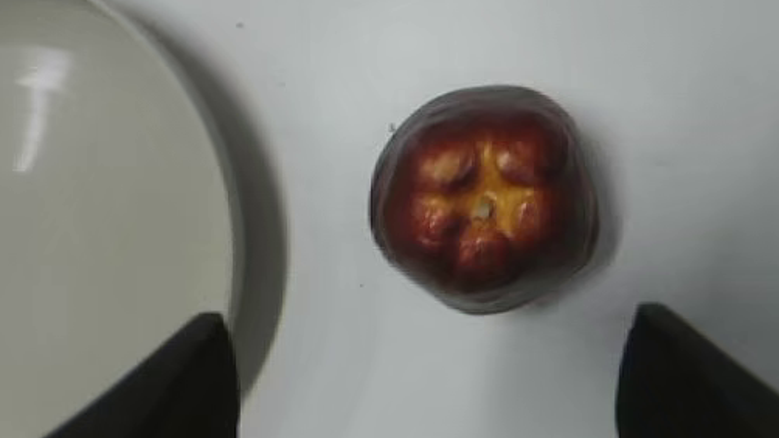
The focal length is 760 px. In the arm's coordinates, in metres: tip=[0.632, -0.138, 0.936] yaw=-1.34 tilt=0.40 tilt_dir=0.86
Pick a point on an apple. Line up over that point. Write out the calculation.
Apple: at (481, 198)
Where the gripper would land: (496, 280)
Error right in the image ≈ -0.003 m
Error up in the image ≈ 0.020 m
Image right, in the arm's axes = (cos(yaw), sin(yaw)) = (cos(-1.34), sin(-1.34)) = (0.229, -0.973)
Image up, in the arm's axes = (-sin(yaw), cos(yaw)) = (0.973, 0.229)
Move = error right × image right + error up × image up = -0.003 × (0.229, -0.973) + 0.020 × (0.973, 0.229) = (0.019, 0.007) m
New position = tip + move = (0.632, -0.138) + (0.019, 0.007) = (0.651, -0.131) m
Distance to move = √(0.019² + 0.007²) = 0.02025 m
Lined up before moving (within 0.02 m)? 0.02025 ≥ 0.02, so no
